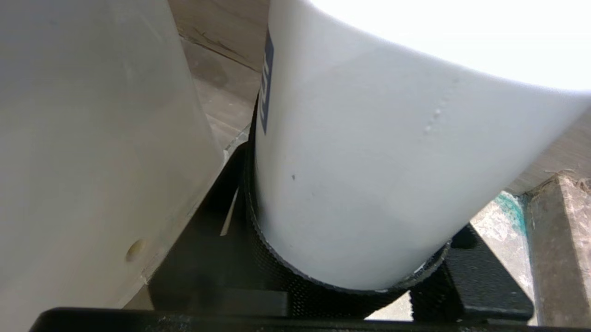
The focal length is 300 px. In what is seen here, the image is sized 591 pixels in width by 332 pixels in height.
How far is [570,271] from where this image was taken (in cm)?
25.6

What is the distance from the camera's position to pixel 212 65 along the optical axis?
0.422m

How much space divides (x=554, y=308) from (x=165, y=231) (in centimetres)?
32.9

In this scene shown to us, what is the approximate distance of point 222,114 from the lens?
0.361m

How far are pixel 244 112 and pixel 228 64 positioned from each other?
0.103 meters

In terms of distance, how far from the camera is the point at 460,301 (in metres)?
0.070

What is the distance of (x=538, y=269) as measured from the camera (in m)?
0.282

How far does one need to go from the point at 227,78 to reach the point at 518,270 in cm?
39.7

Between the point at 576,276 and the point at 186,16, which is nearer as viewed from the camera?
the point at 576,276

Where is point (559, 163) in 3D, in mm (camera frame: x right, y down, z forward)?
(261, 0, 290)

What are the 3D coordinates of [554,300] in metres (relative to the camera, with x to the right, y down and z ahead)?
(0.227, 0.120, 0.256)

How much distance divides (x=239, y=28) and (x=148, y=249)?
0.304m

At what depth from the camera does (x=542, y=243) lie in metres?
0.293

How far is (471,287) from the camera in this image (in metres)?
0.073

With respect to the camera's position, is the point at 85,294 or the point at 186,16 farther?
the point at 186,16

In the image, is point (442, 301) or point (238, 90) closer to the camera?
point (442, 301)

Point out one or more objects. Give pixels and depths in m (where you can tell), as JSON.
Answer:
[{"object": "pale curved wall", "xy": [93, 138]}, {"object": "turquoise stain", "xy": [510, 207], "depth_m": 0.326}, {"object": "white cleaner bottle", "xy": [369, 138]}]

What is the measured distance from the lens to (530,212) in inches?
12.72
